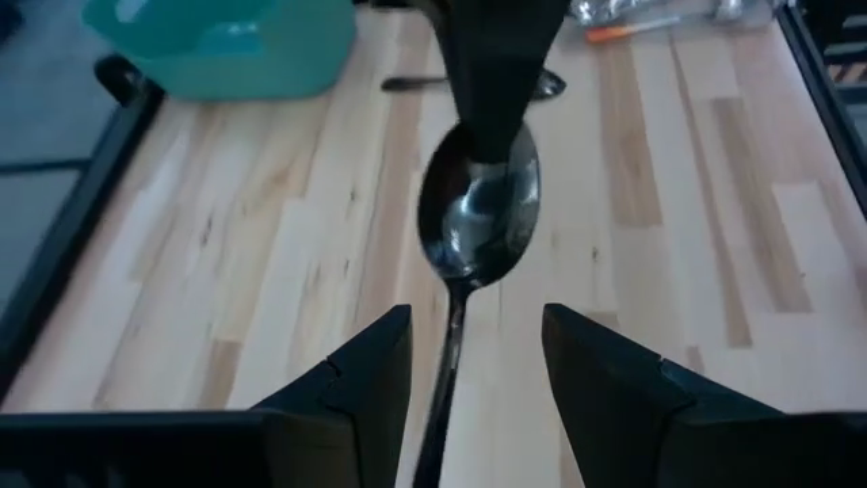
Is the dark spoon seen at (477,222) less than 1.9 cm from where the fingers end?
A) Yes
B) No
B) No

